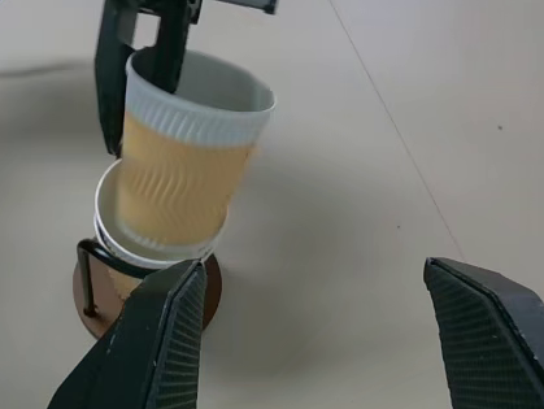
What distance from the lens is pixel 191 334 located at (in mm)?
83

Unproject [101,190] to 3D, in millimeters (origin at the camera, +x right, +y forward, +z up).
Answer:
(-88, 264, 7)

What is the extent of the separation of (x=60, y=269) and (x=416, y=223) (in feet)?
0.979

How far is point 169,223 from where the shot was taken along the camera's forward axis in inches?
9.98

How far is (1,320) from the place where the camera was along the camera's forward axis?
0.334m

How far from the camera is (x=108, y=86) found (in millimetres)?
242

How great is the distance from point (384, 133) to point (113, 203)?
31.2 cm

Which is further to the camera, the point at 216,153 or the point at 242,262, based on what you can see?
the point at 242,262

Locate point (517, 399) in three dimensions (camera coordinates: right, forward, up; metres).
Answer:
(0.032, 0.067, -0.026)

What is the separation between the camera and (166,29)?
9.32 inches

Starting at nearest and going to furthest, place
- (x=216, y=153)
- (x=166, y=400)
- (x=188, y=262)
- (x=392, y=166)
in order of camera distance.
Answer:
(x=166, y=400), (x=188, y=262), (x=216, y=153), (x=392, y=166)

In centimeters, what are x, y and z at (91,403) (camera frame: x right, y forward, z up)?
(-2.2, 6.2, -2.4)

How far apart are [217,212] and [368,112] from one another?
0.960ft

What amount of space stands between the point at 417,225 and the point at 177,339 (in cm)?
41.2

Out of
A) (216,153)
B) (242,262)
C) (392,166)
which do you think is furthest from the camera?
(392,166)

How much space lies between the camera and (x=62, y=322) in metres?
0.343

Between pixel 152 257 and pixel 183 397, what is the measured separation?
19.6 centimetres

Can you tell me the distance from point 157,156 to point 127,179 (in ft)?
0.089

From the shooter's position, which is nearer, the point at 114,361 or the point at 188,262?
the point at 114,361

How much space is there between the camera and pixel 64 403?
0.206 feet

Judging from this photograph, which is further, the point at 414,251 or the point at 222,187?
the point at 414,251

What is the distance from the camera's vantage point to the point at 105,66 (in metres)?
0.240

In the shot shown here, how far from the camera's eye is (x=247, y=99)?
25.3 centimetres
